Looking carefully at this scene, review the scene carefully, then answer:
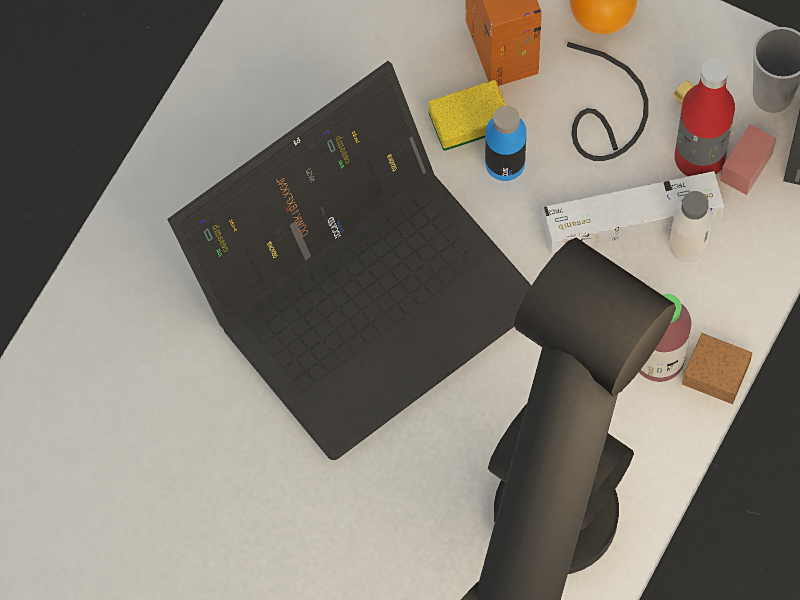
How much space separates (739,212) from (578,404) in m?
0.713

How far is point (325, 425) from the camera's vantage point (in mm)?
3340

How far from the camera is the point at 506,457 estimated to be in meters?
3.092

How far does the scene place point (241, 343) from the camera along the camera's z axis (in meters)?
3.379

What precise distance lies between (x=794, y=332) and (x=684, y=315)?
975 mm

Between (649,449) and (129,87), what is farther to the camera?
(129,87)

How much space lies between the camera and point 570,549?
112.21 inches

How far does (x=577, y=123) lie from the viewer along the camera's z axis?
11.420 feet

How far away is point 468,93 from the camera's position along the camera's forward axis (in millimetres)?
3470

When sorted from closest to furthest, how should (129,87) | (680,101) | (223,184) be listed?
(223,184)
(680,101)
(129,87)

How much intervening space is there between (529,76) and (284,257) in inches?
15.11

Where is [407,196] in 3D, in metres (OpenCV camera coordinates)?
(0.009, -0.122, 3.443)

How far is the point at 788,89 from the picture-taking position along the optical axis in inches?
134.49

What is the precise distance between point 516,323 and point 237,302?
64.2 cm

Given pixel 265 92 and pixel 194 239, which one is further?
pixel 265 92

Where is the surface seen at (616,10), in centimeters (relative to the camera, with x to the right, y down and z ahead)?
(25.6, -34.3, 347.1)

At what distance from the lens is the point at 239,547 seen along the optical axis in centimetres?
330.1

